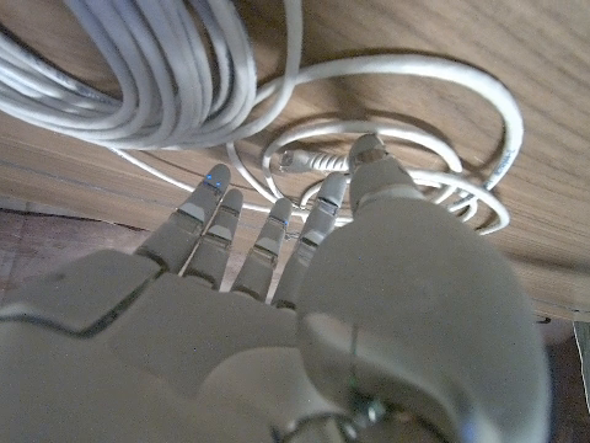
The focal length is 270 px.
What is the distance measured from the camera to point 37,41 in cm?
11.3

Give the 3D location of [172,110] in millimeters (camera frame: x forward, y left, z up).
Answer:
(110, 52, 43)

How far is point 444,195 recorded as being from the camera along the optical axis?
0.184 m

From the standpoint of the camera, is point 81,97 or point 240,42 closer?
point 240,42

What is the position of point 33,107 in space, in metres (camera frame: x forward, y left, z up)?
(0.122, 0.131, 0.053)

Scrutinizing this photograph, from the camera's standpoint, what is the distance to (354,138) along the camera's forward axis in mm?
153

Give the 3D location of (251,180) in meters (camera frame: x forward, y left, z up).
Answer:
(0.214, 0.036, 0.030)

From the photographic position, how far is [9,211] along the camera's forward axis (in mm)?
480

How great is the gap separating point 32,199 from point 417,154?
61.9 centimetres

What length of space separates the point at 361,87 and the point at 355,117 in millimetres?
18

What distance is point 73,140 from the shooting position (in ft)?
0.663

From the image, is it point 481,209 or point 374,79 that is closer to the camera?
point 374,79

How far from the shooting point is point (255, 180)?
217 millimetres

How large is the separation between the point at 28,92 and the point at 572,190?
29.6 centimetres

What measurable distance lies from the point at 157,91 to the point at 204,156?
0.308ft

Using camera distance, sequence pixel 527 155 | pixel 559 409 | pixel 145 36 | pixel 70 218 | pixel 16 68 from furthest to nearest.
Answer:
pixel 559 409 > pixel 70 218 > pixel 527 155 > pixel 16 68 > pixel 145 36

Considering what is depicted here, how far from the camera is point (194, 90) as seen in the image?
103mm

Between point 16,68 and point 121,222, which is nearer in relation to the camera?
point 16,68

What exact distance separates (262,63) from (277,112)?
0.020 meters

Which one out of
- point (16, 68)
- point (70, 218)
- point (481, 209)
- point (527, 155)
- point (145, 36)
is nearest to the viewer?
point (145, 36)

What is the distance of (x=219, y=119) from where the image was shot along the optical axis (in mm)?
135

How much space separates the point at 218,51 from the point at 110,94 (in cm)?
8.1

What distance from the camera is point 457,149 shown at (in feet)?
0.498
